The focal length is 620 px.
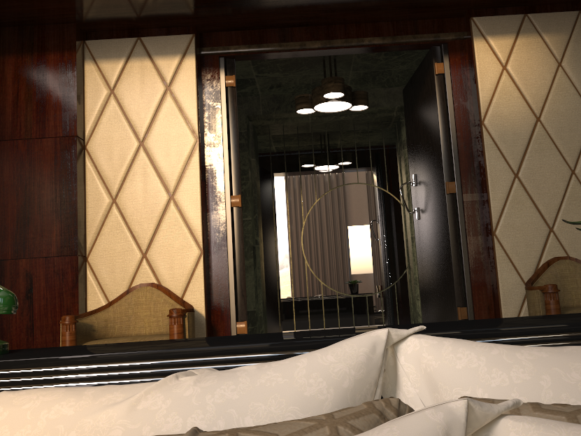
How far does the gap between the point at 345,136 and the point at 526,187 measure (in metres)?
2.22

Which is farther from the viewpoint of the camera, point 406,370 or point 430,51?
point 430,51

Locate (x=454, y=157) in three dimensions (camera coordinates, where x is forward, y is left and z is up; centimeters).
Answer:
(336, -90, 33)

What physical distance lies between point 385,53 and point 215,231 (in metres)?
1.79

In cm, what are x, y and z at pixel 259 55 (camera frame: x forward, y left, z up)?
(348, 17, 91)

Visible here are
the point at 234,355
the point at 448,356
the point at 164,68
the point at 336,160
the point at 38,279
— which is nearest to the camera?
the point at 448,356

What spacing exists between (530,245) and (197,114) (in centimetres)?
186

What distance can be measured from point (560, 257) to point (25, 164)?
2.72 meters

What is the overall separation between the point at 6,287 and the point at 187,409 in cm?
277

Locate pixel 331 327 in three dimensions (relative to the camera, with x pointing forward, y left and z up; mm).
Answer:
(5017, -334, -885)

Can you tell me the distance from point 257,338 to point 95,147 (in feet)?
8.22

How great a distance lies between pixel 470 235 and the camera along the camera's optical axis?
10.8 ft

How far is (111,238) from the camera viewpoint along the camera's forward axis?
3.22 m

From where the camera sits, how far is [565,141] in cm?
319

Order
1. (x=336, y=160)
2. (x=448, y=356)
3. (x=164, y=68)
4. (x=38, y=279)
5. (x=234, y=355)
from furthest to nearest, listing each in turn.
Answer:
1. (x=336, y=160)
2. (x=164, y=68)
3. (x=38, y=279)
4. (x=234, y=355)
5. (x=448, y=356)

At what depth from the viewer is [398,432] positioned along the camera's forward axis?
0.35m

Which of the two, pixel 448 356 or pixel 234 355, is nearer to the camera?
pixel 448 356

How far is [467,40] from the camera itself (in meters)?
3.39

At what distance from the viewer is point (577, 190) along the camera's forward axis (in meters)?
3.16

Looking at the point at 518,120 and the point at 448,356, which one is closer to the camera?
the point at 448,356

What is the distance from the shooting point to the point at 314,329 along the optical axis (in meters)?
5.02

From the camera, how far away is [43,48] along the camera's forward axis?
128 inches

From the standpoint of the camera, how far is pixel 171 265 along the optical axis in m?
3.19
